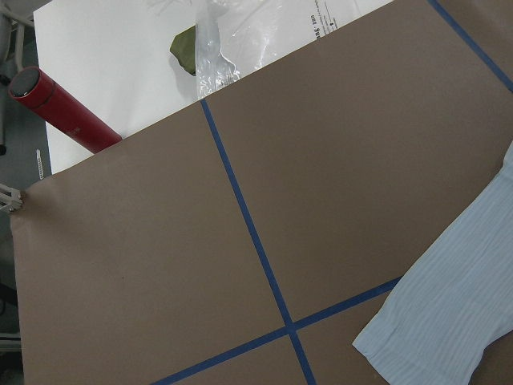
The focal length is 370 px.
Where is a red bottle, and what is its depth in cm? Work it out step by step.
Position in the image: (60, 108)
Edge pixels: (52, 126), (75, 99)
Span in the image = sqrt((75 - 52)^2 + (126 - 99)^2) = 35 px
Real span: about 6.2 cm
Depth = focal length * real span / span in the image = 370 * 6.2 / 35 = 65.5 cm
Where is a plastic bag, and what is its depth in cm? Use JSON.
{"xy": [212, 41], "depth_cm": 76.3}
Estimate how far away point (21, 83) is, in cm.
61.2
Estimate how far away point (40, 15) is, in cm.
105.9
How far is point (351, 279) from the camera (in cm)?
46.9
